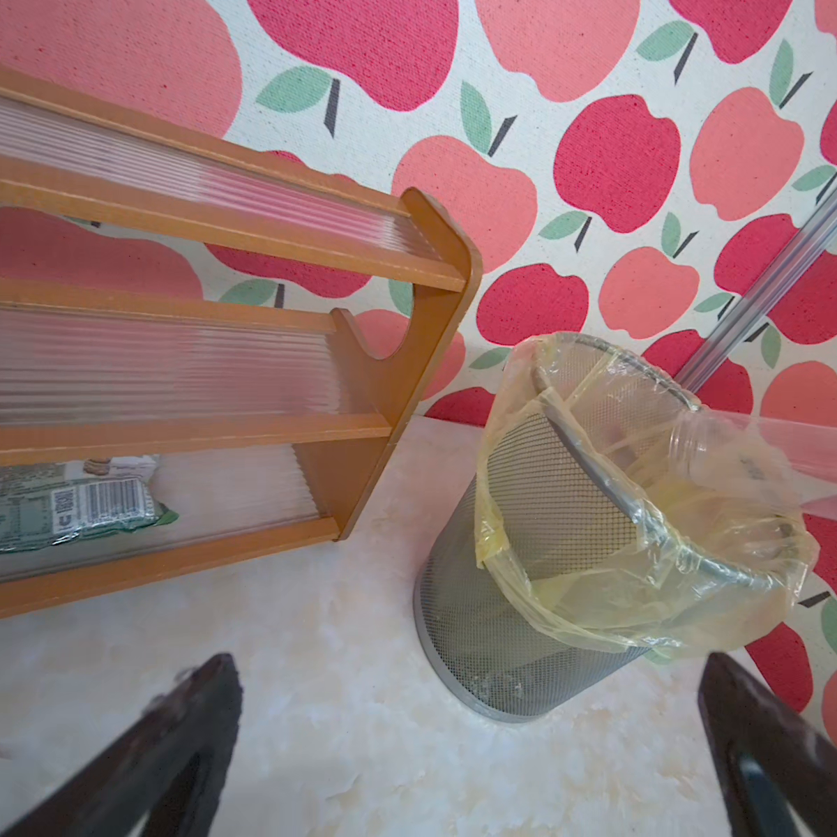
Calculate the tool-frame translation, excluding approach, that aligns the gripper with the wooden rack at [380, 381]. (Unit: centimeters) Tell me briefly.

Shift 7.6 centimeters left and 6.9 centimeters down.

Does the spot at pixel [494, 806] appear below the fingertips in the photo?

Yes.

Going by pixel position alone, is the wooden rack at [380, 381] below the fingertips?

No.

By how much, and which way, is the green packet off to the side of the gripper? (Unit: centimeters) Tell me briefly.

My estimate is 30.4 centimeters left.

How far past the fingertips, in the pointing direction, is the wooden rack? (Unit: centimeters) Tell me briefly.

It's 29.8 centimeters.

